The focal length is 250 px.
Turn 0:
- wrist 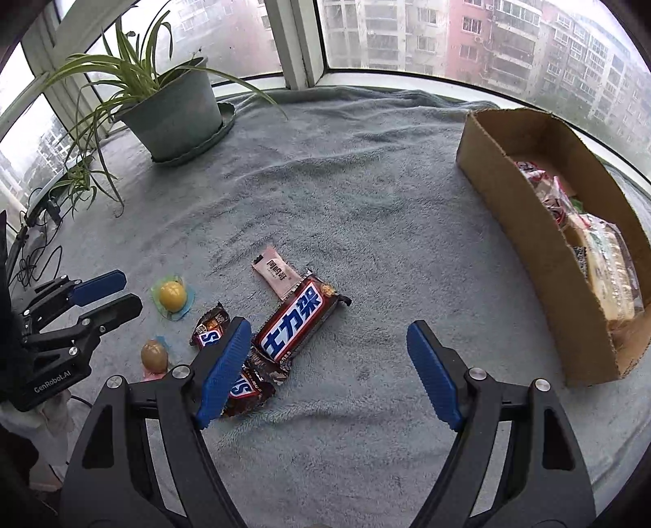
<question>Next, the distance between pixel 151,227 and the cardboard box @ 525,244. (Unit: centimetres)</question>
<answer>37.0 cm</answer>
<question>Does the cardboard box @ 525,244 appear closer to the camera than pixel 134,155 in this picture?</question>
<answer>yes</answer>
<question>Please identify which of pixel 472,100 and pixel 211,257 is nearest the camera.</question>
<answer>pixel 211,257</answer>
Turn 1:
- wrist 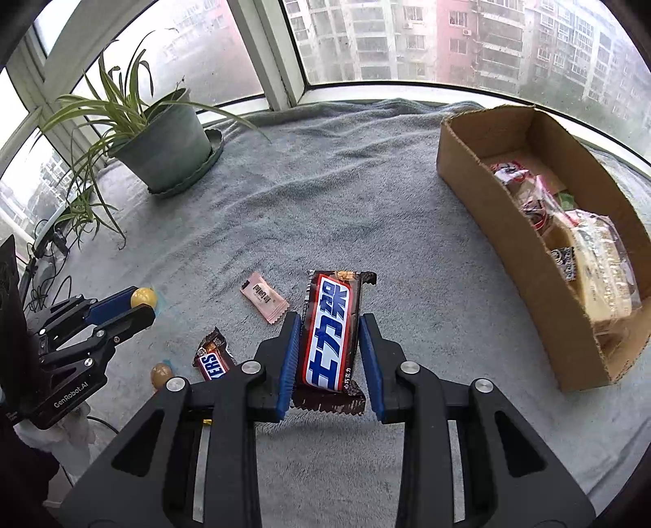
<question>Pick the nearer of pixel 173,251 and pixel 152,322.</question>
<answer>pixel 152,322</answer>
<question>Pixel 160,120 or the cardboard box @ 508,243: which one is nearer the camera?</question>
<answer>the cardboard box @ 508,243</answer>
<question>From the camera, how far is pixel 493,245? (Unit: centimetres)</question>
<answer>17.6 cm</answer>
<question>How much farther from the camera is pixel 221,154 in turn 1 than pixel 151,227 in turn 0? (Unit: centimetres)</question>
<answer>8.9 cm</answer>
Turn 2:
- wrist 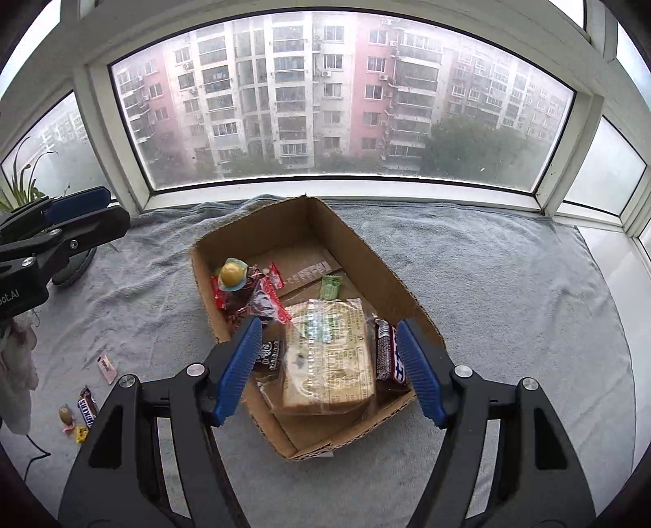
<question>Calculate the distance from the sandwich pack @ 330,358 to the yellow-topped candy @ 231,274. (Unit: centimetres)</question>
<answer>13.1 cm</answer>
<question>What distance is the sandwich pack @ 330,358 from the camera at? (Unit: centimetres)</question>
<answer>20.0 cm</answer>
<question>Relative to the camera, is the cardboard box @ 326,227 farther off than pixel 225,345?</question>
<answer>yes</answer>
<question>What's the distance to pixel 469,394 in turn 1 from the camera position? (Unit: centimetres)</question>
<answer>6.4 cm</answer>
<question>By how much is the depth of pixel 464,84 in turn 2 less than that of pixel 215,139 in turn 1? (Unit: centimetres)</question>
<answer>7.6 cm</answer>
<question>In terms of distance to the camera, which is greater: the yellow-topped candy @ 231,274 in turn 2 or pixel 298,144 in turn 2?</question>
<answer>pixel 298,144 in turn 2</answer>
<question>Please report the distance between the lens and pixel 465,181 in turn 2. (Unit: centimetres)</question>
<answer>41.2 cm</answer>
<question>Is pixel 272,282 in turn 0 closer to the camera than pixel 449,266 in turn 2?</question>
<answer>yes</answer>
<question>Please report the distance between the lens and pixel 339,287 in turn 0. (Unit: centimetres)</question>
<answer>17.7 cm</answer>
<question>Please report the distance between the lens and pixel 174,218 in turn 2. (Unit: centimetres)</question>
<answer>37.9 cm</answer>
